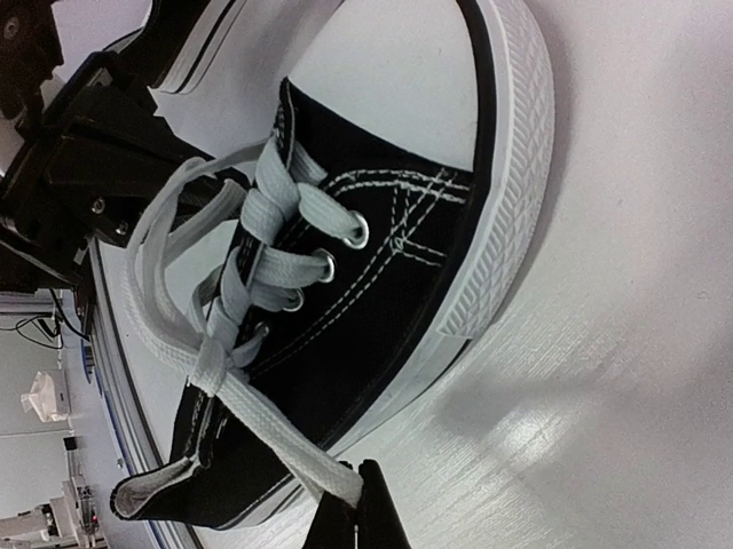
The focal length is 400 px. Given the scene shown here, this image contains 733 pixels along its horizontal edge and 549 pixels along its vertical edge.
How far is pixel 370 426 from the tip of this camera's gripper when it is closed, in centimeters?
1.8

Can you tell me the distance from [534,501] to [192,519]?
13.7cm

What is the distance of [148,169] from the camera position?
129 millimetres

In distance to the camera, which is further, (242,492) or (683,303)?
(242,492)

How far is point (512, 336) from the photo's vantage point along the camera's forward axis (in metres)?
0.102

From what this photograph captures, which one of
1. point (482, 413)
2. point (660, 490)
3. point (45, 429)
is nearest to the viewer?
point (660, 490)

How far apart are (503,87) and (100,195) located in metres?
0.138

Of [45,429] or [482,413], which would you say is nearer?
[482,413]

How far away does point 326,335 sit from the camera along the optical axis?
10.8cm

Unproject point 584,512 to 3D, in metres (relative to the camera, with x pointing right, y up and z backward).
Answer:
(0.063, -0.066, -0.083)

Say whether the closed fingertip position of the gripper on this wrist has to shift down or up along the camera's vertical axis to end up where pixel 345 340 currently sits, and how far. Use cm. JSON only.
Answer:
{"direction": "up", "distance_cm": 3.4}

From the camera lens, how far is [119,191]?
0.414 feet

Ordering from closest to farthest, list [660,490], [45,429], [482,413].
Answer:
1. [660,490]
2. [482,413]
3. [45,429]

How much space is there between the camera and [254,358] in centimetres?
11.8

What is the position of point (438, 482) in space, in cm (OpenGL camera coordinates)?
(2.6, -6.8, -11.5)

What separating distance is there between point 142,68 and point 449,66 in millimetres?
235

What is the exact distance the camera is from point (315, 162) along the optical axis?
0.326 feet

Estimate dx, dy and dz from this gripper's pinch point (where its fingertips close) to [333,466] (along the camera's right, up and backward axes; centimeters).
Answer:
(-0.8, 0.8, 1.3)

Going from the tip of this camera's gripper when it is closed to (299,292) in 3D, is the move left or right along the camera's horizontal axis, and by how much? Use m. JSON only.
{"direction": "left", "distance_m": 0.019}

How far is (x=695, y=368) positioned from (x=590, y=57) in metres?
0.086

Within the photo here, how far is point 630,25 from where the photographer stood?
3.00 inches

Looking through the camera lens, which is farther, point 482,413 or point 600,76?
point 482,413

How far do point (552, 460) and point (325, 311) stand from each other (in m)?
0.076

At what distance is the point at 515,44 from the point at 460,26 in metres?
0.013

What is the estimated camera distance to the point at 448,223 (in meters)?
0.084

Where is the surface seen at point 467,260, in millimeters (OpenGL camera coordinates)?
(24, 3, -85)

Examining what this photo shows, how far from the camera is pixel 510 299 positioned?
10.3 cm
